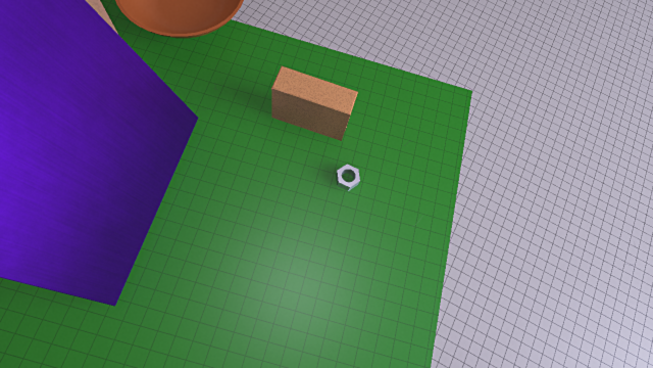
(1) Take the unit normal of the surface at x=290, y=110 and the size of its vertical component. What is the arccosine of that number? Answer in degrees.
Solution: 90
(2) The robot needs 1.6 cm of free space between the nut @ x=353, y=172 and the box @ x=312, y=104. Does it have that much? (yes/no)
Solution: yes
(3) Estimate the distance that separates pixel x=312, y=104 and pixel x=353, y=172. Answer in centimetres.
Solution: 7.0
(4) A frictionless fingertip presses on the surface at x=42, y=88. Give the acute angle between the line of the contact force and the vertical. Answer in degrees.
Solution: 66
